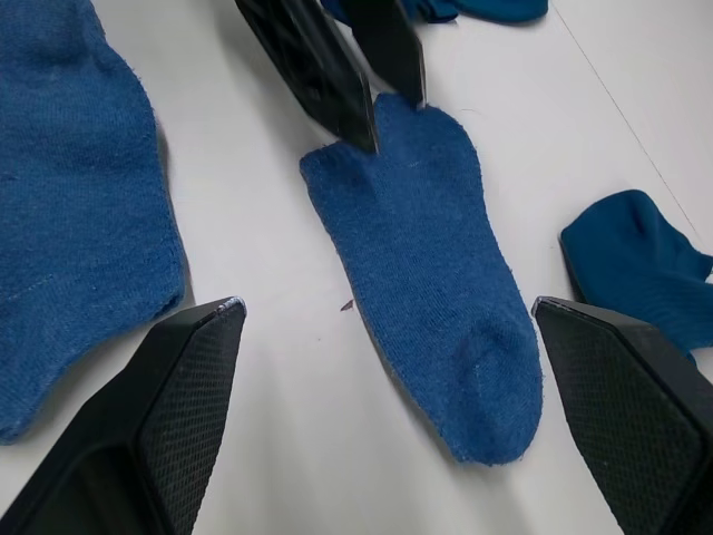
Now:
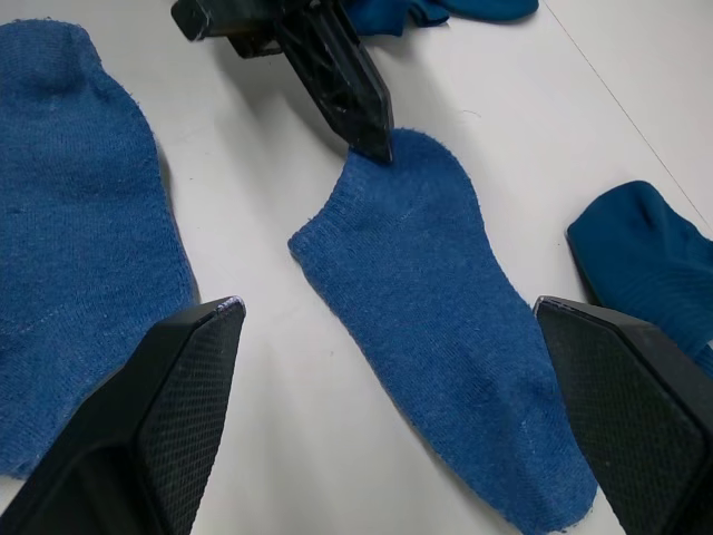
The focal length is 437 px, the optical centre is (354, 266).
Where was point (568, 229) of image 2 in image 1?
[562, 232]
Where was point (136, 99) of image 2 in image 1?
[138, 75]
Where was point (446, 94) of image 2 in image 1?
[449, 91]
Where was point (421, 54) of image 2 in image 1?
[428, 50]
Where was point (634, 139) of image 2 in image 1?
[633, 149]
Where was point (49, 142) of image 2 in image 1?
[48, 111]
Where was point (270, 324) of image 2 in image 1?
[258, 308]
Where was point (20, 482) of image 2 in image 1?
out of view
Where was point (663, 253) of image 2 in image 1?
[653, 262]
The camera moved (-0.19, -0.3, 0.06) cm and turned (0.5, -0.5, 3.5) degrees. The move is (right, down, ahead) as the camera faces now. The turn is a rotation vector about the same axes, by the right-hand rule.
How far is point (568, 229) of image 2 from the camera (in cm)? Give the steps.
Same point in image 1: (562, 232)
Lens distortion: small
With the camera's turn undone = (562, 232) rotated by (-0.5, 0.5, -3.5) degrees = (564, 223)
Disparity in y = 223 - 229 = -6 px, too small to triangulate
Depth by eye ≈ 22.7 cm
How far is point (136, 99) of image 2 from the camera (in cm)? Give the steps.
Same point in image 1: (138, 75)
Lens distortion: small
With the camera's turn undone = (138, 75) rotated by (-0.5, 0.5, -3.5) degrees = (132, 94)
Disparity in y = 94 - 99 = -5 px, too small to triangulate
Depth by eye ≈ 19.8 cm
